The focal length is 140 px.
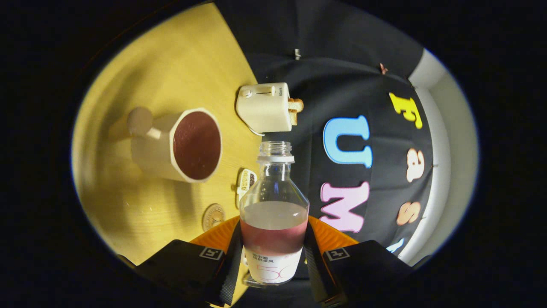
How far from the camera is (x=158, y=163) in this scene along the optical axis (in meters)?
0.085

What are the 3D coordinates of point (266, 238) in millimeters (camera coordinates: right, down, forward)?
(-9, 71, 94)

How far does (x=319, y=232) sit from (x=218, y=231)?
8.8 centimetres

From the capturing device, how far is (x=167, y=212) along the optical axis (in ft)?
0.485

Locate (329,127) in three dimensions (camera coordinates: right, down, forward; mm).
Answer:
(295, -207, 740)

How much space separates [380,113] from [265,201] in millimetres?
1007

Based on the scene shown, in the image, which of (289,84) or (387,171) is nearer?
(387,171)

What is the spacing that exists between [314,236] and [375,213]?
807 mm

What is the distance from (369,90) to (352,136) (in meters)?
0.502

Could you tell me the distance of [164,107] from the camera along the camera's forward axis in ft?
0.501

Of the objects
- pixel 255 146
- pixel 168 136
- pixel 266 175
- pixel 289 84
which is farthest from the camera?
pixel 289 84

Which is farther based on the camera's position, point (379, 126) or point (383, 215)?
point (379, 126)

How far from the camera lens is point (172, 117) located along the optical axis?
0.091m

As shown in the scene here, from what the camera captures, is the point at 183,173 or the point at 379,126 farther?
the point at 379,126

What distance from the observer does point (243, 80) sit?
0.455 metres

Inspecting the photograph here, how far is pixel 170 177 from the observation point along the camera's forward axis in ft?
0.319

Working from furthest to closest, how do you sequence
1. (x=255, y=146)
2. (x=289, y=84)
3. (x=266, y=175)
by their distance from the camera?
(x=289, y=84), (x=255, y=146), (x=266, y=175)

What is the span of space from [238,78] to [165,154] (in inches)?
18.60

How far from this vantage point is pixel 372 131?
697 millimetres

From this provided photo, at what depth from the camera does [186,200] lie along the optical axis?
0.641ft

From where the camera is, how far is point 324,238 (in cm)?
9.0

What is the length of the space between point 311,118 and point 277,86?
0.443 metres

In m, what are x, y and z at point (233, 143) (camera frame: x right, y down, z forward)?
(-0.130, -0.053, 0.398)
